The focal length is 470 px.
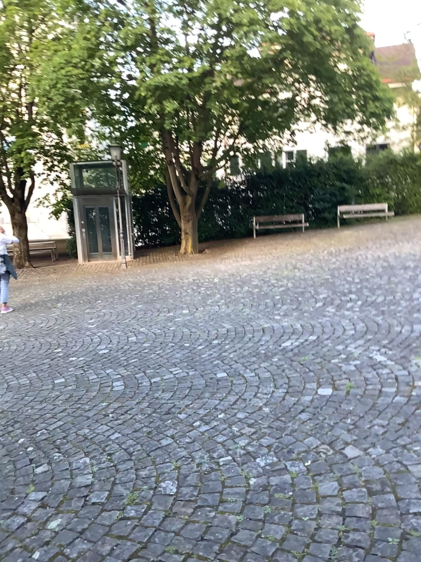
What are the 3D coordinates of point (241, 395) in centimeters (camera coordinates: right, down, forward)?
(22, 84, 326)

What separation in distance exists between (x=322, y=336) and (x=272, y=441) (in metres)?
1.89

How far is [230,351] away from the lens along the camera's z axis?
420cm

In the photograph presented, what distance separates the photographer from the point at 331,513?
6.49 ft

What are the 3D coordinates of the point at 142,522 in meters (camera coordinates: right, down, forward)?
(-0.30, 1.09, 2.06)

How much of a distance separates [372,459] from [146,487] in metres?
1.13

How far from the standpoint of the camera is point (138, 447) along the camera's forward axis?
2.71m

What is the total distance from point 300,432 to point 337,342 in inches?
62.4

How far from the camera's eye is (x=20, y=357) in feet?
15.6

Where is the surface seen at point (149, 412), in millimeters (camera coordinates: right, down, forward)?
(-409, 932, 3152)

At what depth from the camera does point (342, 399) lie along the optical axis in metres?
2.99

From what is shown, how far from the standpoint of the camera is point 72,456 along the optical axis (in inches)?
106

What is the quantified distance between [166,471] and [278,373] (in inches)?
54.7

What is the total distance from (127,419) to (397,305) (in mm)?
3201

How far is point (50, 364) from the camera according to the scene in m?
4.44

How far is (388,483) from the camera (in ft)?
6.98

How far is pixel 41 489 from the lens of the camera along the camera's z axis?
242cm
